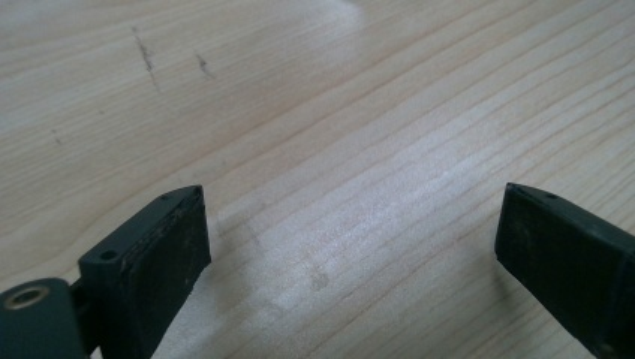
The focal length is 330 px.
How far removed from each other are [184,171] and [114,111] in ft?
0.141

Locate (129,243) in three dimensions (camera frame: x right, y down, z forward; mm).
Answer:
(-35, 12, 61)

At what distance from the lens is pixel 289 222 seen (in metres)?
0.107

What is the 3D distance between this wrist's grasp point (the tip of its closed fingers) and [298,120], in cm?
3.5

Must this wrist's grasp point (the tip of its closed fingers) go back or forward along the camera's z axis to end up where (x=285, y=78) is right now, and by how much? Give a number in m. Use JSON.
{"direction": "forward", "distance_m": 0.019}

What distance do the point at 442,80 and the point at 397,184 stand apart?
50mm

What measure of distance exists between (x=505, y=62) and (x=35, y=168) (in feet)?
0.614

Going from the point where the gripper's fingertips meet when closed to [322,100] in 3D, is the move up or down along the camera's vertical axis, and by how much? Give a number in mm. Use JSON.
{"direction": "up", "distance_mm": 37}

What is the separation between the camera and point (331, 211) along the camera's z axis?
108mm

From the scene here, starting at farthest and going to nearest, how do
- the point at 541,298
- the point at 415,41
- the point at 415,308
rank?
1. the point at 415,41
2. the point at 415,308
3. the point at 541,298

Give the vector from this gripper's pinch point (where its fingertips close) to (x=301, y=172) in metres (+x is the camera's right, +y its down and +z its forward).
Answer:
(-0.016, -0.009, 0.002)

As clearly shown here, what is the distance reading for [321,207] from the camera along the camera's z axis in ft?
0.358

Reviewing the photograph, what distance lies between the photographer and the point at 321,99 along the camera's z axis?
12.7 centimetres

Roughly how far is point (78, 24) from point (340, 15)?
122 millimetres

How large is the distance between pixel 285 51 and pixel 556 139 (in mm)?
110

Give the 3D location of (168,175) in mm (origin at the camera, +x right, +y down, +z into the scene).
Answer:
(-53, -1, 116)

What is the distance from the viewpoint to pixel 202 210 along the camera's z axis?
8.6 centimetres

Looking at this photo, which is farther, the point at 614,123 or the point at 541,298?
the point at 614,123

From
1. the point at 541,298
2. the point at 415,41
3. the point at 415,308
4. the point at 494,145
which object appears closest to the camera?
the point at 541,298

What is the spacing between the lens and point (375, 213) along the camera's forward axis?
10.8 cm

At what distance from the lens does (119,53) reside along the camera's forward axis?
14.2cm

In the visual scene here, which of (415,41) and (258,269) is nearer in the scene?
(258,269)

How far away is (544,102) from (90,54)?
0.189 m

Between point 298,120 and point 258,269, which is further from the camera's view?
point 298,120

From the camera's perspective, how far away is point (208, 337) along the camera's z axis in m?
0.095

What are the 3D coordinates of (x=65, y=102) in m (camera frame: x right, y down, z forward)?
(-0.103, -0.031, 0.132)

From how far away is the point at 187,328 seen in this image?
9.6 centimetres
